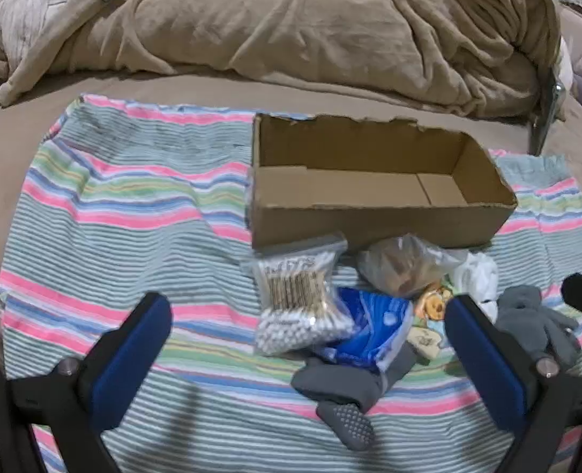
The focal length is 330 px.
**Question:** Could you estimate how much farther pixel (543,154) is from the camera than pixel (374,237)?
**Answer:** 10.6 inches.

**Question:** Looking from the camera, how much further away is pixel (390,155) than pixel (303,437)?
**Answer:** 6.9 inches.

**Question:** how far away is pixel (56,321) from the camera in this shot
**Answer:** 8.9 inches.

